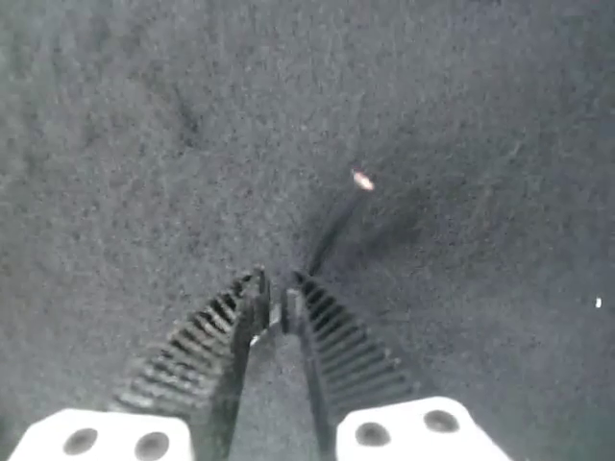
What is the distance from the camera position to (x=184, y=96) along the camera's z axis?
13.3cm

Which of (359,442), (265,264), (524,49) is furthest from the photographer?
(265,264)

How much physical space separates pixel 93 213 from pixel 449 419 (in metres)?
0.122

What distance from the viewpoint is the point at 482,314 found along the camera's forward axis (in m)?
0.132

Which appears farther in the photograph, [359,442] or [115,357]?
[115,357]

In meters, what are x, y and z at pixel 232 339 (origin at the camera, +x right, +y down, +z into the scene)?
(-0.016, 0.026, 0.098)

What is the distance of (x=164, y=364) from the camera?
91 mm

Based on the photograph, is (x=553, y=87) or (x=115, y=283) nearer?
(x=553, y=87)

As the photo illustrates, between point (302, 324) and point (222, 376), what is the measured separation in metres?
0.027

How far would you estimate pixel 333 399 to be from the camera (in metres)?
0.084

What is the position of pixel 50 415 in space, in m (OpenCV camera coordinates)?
(-0.094, 0.071, 0.163)

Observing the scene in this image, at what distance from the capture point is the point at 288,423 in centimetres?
14.8

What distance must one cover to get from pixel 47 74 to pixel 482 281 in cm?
14.9

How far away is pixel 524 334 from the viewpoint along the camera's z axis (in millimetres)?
131

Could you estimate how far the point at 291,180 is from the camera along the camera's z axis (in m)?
0.133

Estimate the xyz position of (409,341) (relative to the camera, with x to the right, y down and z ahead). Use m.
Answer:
(0.034, 0.037, 0.137)

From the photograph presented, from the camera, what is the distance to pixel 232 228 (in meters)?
0.138

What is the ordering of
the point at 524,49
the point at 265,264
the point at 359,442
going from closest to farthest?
the point at 359,442, the point at 524,49, the point at 265,264

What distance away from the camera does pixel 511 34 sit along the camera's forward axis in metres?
0.117

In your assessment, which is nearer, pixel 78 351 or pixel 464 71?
pixel 464 71

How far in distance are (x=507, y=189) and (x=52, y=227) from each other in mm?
145

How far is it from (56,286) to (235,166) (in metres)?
0.078

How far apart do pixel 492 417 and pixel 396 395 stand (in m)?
0.073
